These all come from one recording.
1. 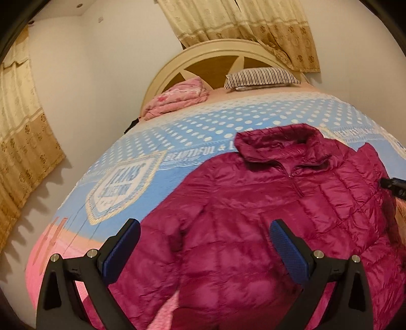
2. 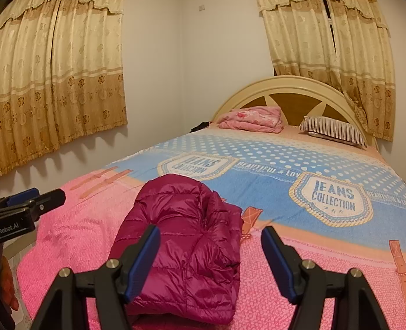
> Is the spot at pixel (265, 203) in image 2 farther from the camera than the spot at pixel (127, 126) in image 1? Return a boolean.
false
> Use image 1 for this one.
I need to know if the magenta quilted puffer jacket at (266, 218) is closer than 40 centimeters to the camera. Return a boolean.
true
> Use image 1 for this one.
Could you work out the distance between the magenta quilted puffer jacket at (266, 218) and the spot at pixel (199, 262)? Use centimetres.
about 12 centimeters
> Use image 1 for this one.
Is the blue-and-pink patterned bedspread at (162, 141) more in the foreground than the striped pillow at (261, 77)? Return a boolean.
true
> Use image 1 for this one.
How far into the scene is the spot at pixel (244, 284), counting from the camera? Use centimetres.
about 15 centimeters
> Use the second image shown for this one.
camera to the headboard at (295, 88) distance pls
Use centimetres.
about 151 centimeters
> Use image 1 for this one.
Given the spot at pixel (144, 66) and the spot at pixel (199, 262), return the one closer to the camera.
the spot at pixel (199, 262)
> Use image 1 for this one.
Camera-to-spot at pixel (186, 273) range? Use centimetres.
about 19 centimeters
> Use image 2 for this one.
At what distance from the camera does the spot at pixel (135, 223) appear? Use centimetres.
about 31 centimeters
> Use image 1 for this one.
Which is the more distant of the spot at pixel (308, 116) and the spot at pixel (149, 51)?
the spot at pixel (149, 51)
